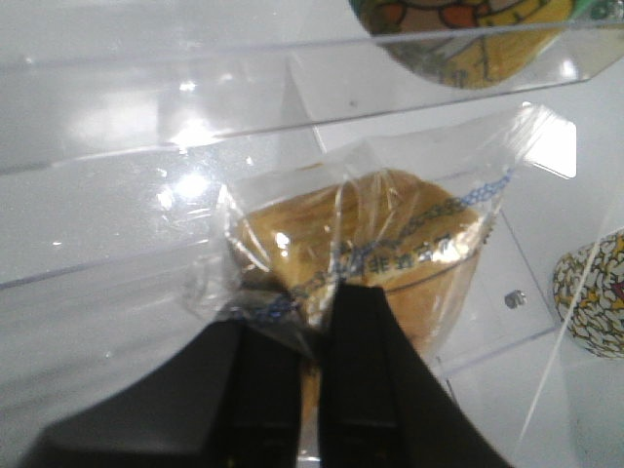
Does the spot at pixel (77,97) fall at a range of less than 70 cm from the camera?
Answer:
yes
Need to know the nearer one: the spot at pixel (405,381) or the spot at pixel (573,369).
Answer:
the spot at pixel (405,381)
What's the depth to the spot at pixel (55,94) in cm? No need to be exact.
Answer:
roughly 31 cm
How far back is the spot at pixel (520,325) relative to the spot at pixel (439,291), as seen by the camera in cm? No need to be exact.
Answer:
roughly 22 cm
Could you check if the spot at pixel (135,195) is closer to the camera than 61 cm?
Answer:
yes
